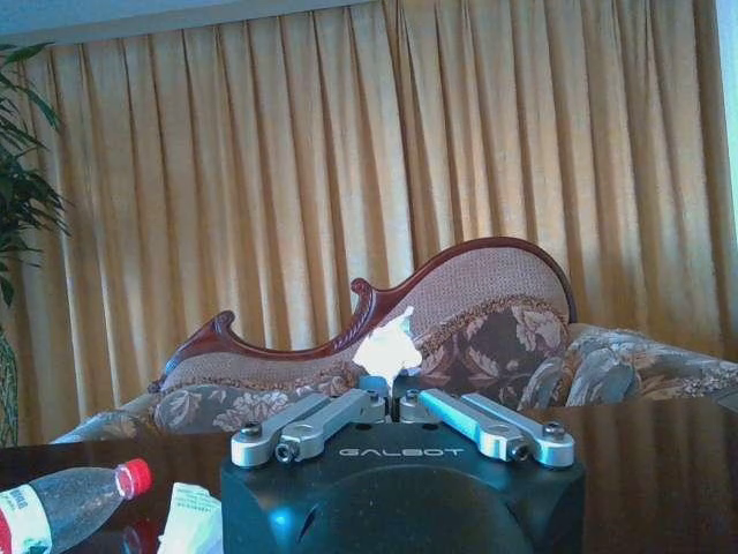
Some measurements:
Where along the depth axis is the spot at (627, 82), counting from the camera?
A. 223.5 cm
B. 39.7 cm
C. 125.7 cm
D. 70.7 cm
A
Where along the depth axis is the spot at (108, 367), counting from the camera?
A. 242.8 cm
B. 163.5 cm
A
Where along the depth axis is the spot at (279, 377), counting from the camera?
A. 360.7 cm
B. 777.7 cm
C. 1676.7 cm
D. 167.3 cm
D
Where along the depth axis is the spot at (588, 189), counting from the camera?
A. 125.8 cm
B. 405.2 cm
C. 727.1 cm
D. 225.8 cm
D
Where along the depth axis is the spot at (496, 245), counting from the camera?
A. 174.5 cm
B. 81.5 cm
A
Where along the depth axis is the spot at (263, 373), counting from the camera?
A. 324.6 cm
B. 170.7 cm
B
